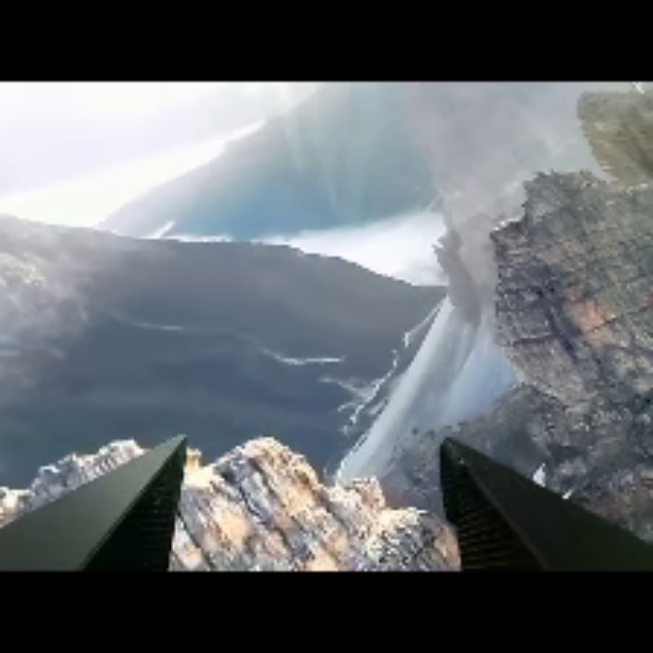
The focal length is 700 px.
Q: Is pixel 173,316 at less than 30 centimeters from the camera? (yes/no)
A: No
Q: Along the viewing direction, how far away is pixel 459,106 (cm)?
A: 67.9 centimeters
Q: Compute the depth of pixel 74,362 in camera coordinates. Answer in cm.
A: 46.9 centimeters
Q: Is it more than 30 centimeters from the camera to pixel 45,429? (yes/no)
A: Yes
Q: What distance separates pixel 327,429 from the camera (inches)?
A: 18.9 inches
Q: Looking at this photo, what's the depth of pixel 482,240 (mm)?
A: 607 millimeters
